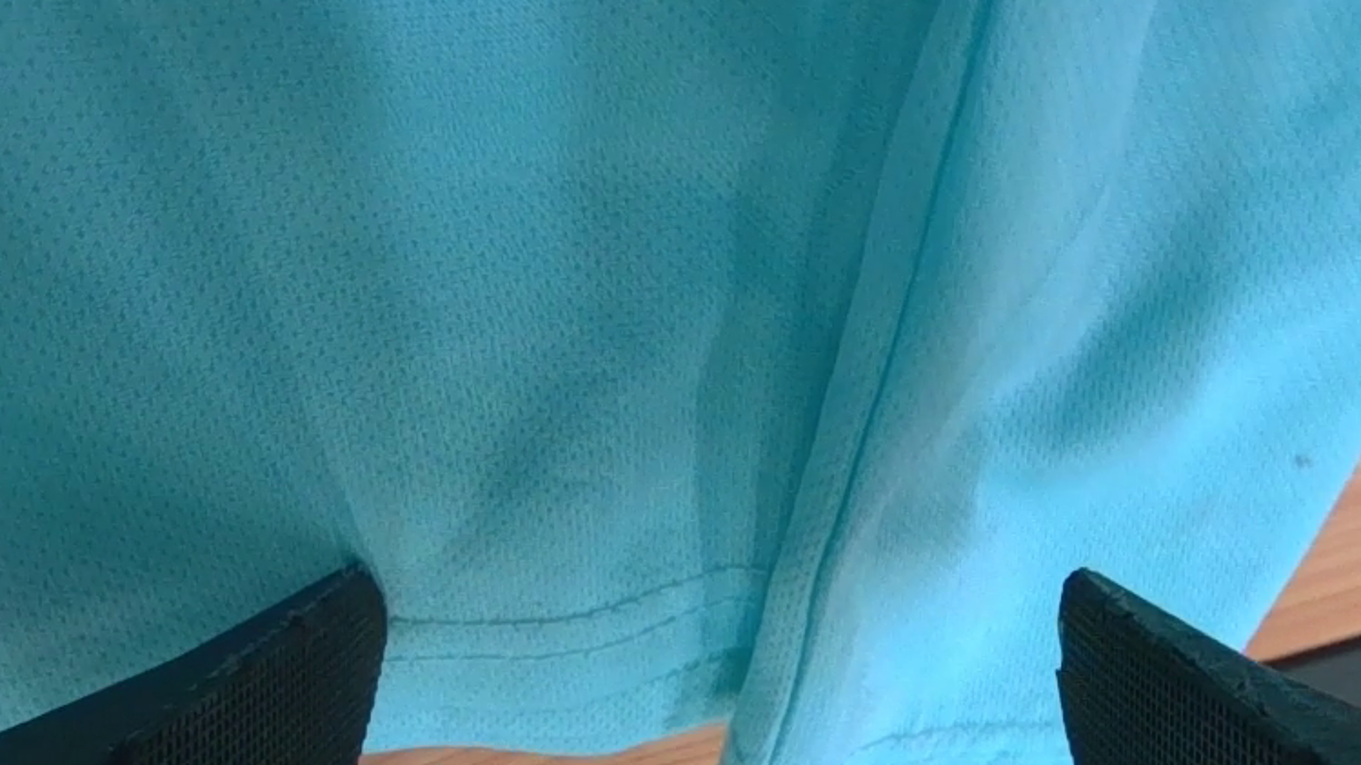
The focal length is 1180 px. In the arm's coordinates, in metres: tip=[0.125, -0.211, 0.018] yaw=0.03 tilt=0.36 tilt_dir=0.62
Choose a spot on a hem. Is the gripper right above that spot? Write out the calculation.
Hem: at (636, 642)
Going straight down, the gripper lands at: (693, 535)
Gap right in the image ≈ -0.009 m
Gap up in the image ≈ -0.018 m
Image right, in the arm's axes = (cos(yaw), sin(yaw)) = (cos(0.03), sin(0.03)) = (1.000, 0.030)
Image up, in the arm's axes = (-sin(yaw), cos(yaw)) = (-0.030, 1.000)
Move = gap right × image right + gap up × image up = -0.009 × (1.000, 0.030) + (-0.018) × (-0.030, 1.000) = (-0.008, -0.018) m
Goal = tip + move = (0.125, -0.211) + (-0.008, -0.018) = (0.117, -0.229) m
Distance to move = √((-0.008)² + (-0.018)²) = 0.01970 m
Lined up (within 0.02 m)? 0.01970 < 0.02, so yes
